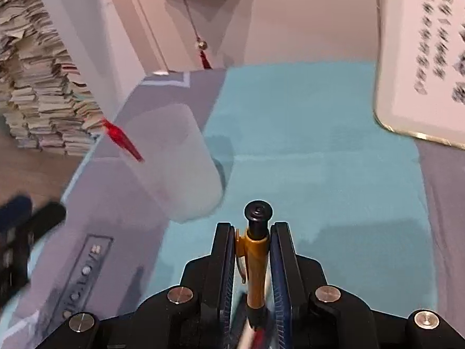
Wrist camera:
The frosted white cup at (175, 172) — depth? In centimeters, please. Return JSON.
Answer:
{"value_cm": 26.8}
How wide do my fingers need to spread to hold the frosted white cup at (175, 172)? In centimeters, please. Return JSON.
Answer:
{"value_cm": 6.8}
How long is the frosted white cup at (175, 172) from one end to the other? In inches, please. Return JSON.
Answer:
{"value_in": 4.4}
